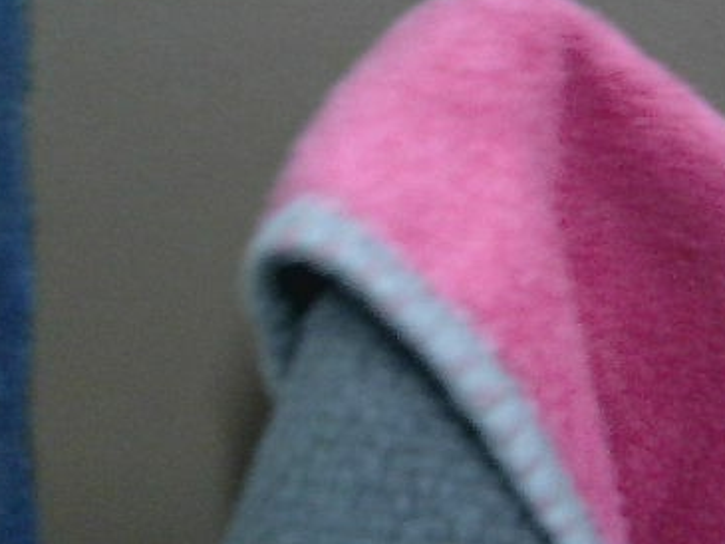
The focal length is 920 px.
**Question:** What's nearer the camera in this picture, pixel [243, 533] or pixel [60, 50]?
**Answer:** pixel [243, 533]

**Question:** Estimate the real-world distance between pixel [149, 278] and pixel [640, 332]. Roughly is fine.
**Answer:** roughly 80 millimeters

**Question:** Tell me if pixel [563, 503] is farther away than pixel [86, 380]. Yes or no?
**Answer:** no

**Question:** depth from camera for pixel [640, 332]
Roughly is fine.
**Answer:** roughly 128 millimeters

